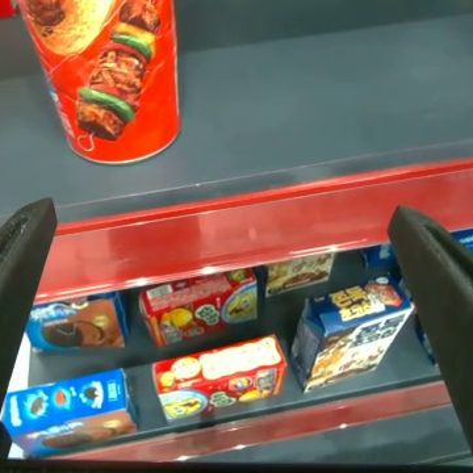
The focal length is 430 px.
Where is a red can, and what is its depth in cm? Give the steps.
Position in the image: (103, 72)
Endpoints: (49, 82), (176, 78)
Apparent span = √((176 - 49)² + (82 - 78)²) = 127 px
Real span ≈ 6.2 cm
Distance from the camera = focal length × real span / apparent span = 430 × 6.2 / 127 = 21.0 cm
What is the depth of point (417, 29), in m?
0.305
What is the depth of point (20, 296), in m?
0.102
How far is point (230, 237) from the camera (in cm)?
21.6
